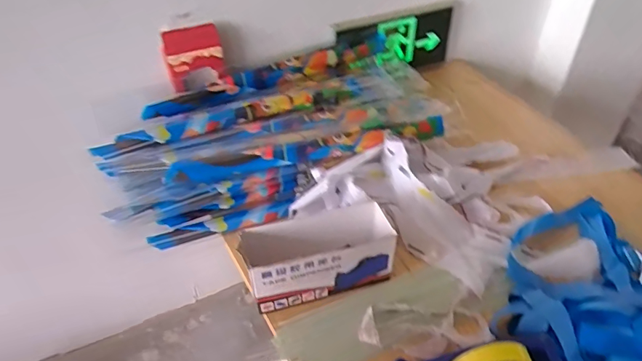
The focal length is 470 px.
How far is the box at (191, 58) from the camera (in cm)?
86.7
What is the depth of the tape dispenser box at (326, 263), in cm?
69.5
